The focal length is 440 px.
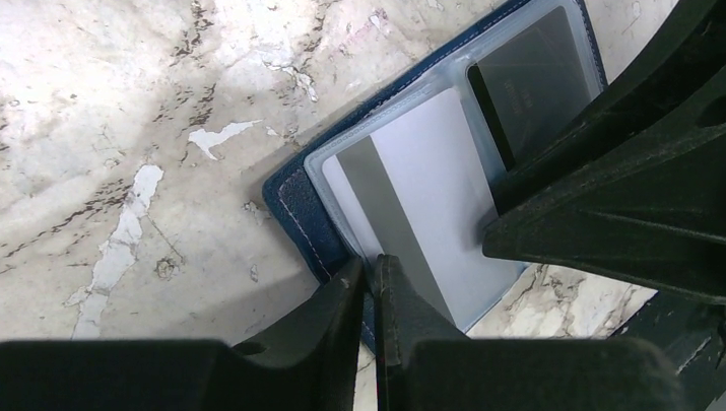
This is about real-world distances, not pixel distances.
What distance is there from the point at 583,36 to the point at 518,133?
0.06m

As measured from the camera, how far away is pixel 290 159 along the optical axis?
14.0cm

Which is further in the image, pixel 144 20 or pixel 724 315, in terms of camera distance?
pixel 724 315

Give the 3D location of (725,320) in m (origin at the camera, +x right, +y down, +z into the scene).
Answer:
(0.257, 0.082, 0.293)

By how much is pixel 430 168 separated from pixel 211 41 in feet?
0.26

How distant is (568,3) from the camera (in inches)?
7.22

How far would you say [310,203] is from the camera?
0.467 ft

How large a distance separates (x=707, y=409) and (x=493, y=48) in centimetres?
32.5

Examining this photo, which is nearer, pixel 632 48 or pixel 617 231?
pixel 617 231

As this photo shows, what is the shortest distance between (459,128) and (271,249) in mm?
78

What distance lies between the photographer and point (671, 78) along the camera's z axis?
12.8 centimetres

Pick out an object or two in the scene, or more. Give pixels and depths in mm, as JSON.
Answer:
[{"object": "dark card", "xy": [540, 72], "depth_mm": 178}, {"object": "silver-grey card", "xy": [434, 194], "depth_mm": 155}]

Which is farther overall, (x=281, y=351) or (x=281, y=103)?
(x=281, y=103)

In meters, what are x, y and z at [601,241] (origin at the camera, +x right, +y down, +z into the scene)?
(0.081, 0.012, 0.144)

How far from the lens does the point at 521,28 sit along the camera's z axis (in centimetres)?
17.3

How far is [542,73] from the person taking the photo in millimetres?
179

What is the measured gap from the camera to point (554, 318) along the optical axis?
213 mm

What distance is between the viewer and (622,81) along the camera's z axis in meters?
0.14
